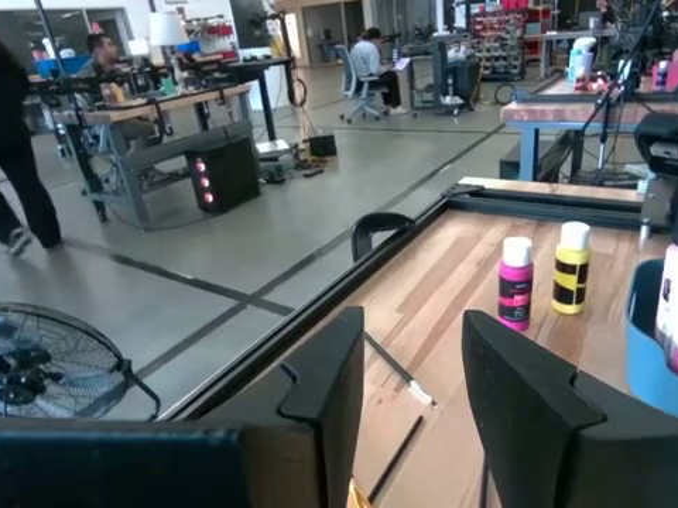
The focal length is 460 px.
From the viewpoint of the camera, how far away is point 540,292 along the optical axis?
1.738ft

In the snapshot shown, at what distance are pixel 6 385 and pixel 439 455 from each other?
142.1 cm

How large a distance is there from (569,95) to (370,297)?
1.514 metres

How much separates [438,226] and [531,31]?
5.267m

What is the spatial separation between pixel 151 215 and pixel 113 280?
3.529 ft

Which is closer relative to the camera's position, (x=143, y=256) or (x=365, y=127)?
(x=143, y=256)

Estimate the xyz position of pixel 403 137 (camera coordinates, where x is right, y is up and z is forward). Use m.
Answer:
(0.728, 1.308, 5.107)

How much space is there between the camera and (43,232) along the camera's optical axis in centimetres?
313.0

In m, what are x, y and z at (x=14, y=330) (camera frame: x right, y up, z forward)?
(-0.893, -0.213, 1.321)

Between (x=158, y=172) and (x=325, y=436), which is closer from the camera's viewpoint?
(x=325, y=436)

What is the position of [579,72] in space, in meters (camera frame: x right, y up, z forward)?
(0.961, 0.726, 1.752)

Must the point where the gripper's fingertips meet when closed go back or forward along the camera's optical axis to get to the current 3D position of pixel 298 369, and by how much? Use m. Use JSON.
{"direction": "back", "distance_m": 0.034}

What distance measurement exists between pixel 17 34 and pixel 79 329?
4.424 metres

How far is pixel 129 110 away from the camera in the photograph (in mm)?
3107

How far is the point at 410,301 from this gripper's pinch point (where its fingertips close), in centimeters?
45.2

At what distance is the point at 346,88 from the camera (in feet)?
19.196

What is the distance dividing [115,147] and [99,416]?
7.057 ft

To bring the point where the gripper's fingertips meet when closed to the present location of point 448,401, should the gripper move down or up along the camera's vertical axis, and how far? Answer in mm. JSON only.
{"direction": "down", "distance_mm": 111}

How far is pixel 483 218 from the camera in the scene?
75.4cm

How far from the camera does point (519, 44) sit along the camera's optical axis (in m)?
5.050

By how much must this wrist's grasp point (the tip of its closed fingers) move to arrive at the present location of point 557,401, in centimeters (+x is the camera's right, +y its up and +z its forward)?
(1.2, -0.1, -4.6)

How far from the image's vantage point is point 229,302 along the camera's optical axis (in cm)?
232.7

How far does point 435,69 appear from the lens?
547.0 centimetres

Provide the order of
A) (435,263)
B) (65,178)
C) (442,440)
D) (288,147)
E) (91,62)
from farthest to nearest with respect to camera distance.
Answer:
(65,178) > (288,147) > (91,62) > (435,263) > (442,440)

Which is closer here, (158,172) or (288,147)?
(158,172)

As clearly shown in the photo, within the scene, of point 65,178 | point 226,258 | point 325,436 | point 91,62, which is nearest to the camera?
point 325,436

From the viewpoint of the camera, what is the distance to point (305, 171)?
435.4 cm
